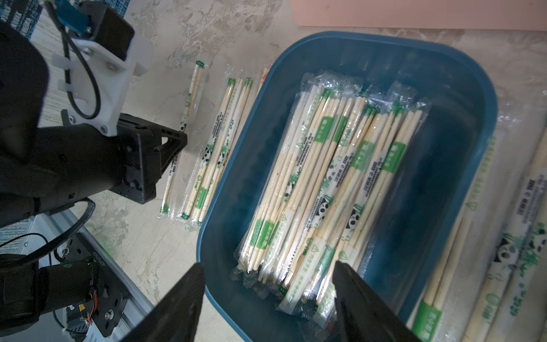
How far away does the spot at (219, 106) sit from the point where this was shot?
Answer: 29.5 centimeters
How far away does the spot at (218, 194) sit from the point where this was shot?
Answer: 18.3 centimeters
How far away does the spot at (165, 241) sit from the point where this was shot?
Answer: 29.3 centimeters
How far away does the spot at (317, 46) sit from the point where this was shot?
Answer: 17.4 centimeters
How far away does the spot at (353, 180) sit from the point where this was shot?
Answer: 18.7 centimeters
How far away does the spot at (340, 267) sit from the point where this was shot?
Answer: 9.5 centimeters
how far away is the spot at (138, 234) from the camera in this shot
Answer: 31.9 centimeters
